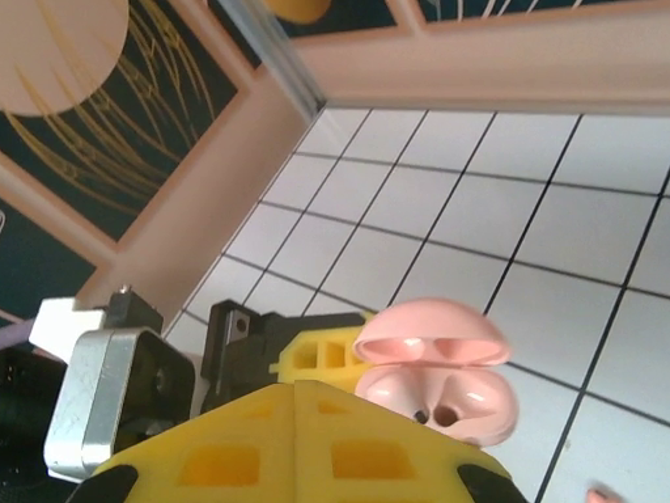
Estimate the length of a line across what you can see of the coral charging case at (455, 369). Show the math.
True size ≈ 4.9 cm
Opposite edges: (363, 329), (515, 396)
Size in pixels = sqrt((515 - 363)^2 + (396 - 329)^2) = 166 px
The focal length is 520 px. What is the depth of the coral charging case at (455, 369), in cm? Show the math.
Distance = focal length * true size / size in pixels = 520 * 4.9 / 166 = 15.3 cm
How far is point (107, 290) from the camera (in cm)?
74.2
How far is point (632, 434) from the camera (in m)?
0.375
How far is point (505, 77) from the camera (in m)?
0.642
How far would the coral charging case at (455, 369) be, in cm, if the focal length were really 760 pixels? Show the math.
Distance = focal length * true size / size in pixels = 760 * 4.9 / 166 = 22.4 cm
